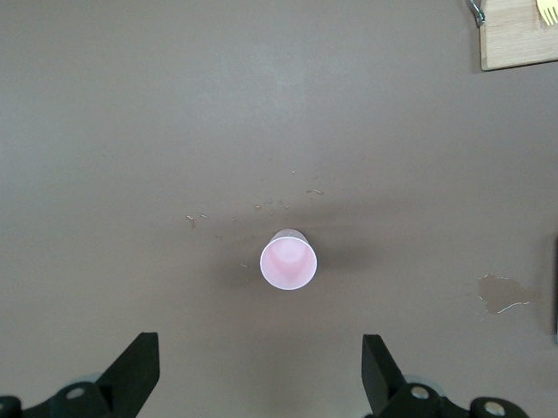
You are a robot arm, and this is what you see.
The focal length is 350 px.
Q1. Need depth of the cup located at [288, 262] from the camera. Measure in m. Number only.
A1. 0.542

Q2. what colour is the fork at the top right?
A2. yellow

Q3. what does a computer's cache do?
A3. It keeps frequently used data close at hand so it can be read faster.

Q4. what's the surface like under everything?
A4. smooth grey surface with some wet spots

Q5. At what distance from the camera does the spot at pixel [29, 221] appear in m? Number only.
A5. 0.547

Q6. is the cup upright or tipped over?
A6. upright

Q7. What distance is the spot at pixel [182, 356] from the camera at in m? Number only.
A7. 0.586

Q8. Estimate how far from the lens the spot at pixel [158, 317] is. Measure in m. Number only.
A8. 0.573

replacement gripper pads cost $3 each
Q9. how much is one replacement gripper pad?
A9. One replacement gripper pad costs $3.

